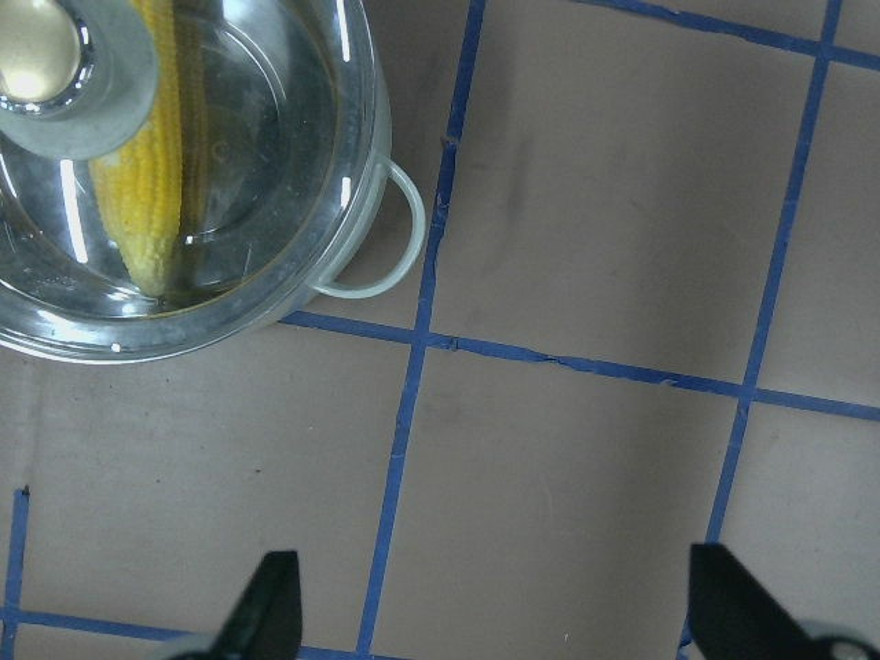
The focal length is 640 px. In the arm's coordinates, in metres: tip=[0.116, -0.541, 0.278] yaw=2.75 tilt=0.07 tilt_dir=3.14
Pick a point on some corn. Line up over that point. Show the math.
Corn: at (135, 179)
Where the gripper would land: (437, 387)
Gap right in the image ≈ -0.156 m
Gap up in the image ≈ 0.127 m
Image right, in the arm's axes = (cos(yaw), sin(yaw)) = (cos(2.75), sin(2.75)) = (-0.924, 0.382)
Image up, in the arm's axes = (-sin(yaw), cos(yaw)) = (-0.382, -0.924)
Move = gap right × image right + gap up × image up = -0.156 × (-0.924, 0.382) + 0.127 × (-0.382, -0.924) = (0.096, -0.177) m
New position = tip + move = (0.116, -0.541) + (0.096, -0.177) = (0.212, -0.718) m
Distance to move = √(0.096² + (-0.177)²) = 0.201 m
Lined up before moving (within 0.02 m)? 0.201 ≥ 0.02, so no
